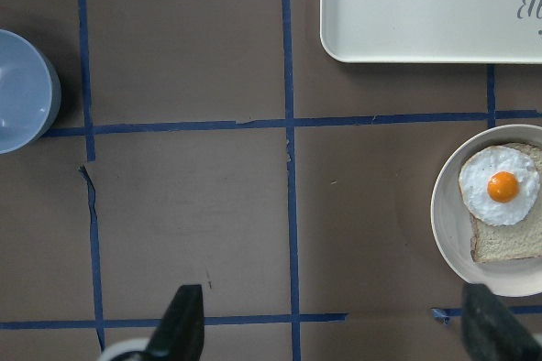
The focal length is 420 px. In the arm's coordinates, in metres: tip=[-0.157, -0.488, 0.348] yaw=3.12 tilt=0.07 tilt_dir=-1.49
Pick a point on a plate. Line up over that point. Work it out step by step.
Plate: pixel (533, 276)
Going straight down, the gripper lands at: (308, 178)
Error right in the picture ≈ 0.266 m
Error up in the picture ≈ -0.117 m
Picture right, in the arm's axes = (cos(yaw), sin(yaw)) = (cos(3.12), sin(3.12)) = (-1.000, 0.022)
Picture up, in the arm's axes = (-sin(yaw), cos(yaw)) = (-0.022, -1.000)
Move = error right × picture right + error up × picture up = 0.266 × (-1.000, 0.022) + (-0.117) × (-0.022, -1.000) = (-0.263, 0.123) m
New position = tip + move = (-0.157, -0.488) + (-0.263, 0.123) = (-0.420, -0.365) m
Distance to move = √((-0.263)² + 0.123²) = 0.290 m
Lined up before the move (within 0.02 m)? 0.290 ≥ 0.02, so no
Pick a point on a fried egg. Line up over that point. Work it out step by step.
Fried egg: pixel (498, 178)
Going straight down, the gripper lands at: (308, 178)
Error right in the picture ≈ 0.213 m
Error up in the picture ≈ 0.004 m
Picture right, in the arm's axes = (cos(yaw), sin(yaw)) = (cos(3.12), sin(3.12)) = (-1.000, 0.022)
Picture up, in the arm's axes = (-sin(yaw), cos(yaw)) = (-0.022, -1.000)
Move = error right × picture right + error up × picture up = 0.213 × (-1.000, 0.022) + 0.004 × (-0.022, -1.000) = (-0.213, 0.001) m
New position = tip + move = (-0.157, -0.488) + (-0.213, 0.001) = (-0.370, -0.487) m
Distance to move = √((-0.213)² + 0.001²) = 0.213 m
Lined up before the move (within 0.02 m)? 0.213 ≥ 0.02, so no
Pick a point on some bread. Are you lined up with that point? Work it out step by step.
Bread: pixel (538, 235)
Going straight down, the gripper lands at: (308, 178)
Error right in the picture ≈ 0.268 m
Error up in the picture ≈ -0.066 m
Picture right, in the arm's axes = (cos(yaw), sin(yaw)) = (cos(3.12), sin(3.12)) = (-1.000, 0.022)
Picture up, in the arm's axes = (-sin(yaw), cos(yaw)) = (-0.022, -1.000)
Move = error right × picture right + error up × picture up = 0.268 × (-1.000, 0.022) + (-0.066) × (-0.022, -1.000) = (-0.267, 0.072) m
New position = tip + move = (-0.157, -0.488) + (-0.267, 0.072) = (-0.424, -0.416) m
Distance to move = √((-0.267)² + 0.072²) = 0.277 m
Lined up (within 0.02 m)? 0.277 ≥ 0.02, so no
